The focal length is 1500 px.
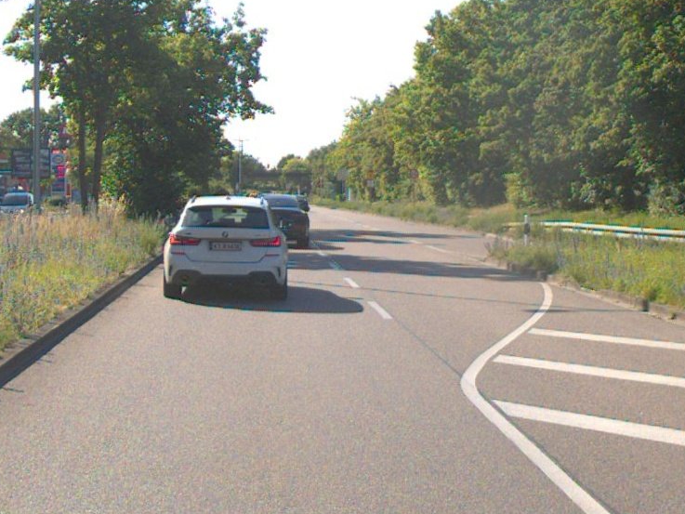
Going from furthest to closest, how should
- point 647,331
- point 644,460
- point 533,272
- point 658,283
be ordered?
point 533,272 → point 658,283 → point 647,331 → point 644,460

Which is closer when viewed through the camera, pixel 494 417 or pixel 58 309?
pixel 494 417

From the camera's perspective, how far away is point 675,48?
48.6 metres

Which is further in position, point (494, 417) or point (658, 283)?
point (658, 283)

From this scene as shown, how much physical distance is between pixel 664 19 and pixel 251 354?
4150 cm

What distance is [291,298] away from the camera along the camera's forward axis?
2180 centimetres

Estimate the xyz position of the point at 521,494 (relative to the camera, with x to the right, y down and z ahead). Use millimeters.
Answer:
(930, 1173, 7862)

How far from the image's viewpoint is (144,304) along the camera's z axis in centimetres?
2023

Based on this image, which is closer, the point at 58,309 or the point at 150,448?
the point at 150,448

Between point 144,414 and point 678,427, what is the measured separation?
3667mm

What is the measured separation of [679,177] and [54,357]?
44.1 meters

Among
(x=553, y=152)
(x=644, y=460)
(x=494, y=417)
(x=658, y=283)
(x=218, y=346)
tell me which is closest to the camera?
(x=644, y=460)

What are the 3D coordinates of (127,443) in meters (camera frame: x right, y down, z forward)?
(-1.31, 1.09, 9.18)

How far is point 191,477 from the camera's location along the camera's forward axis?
8.13 metres

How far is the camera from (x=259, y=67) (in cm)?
7009

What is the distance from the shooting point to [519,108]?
231 feet

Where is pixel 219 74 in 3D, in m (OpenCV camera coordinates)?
(-4.90, -6.89, 59.40)

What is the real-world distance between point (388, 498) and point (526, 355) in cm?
720

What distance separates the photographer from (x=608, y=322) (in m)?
18.6

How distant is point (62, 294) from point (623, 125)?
121ft

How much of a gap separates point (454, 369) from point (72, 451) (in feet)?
17.2

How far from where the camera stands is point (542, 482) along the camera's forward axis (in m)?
8.21

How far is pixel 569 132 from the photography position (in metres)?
65.7
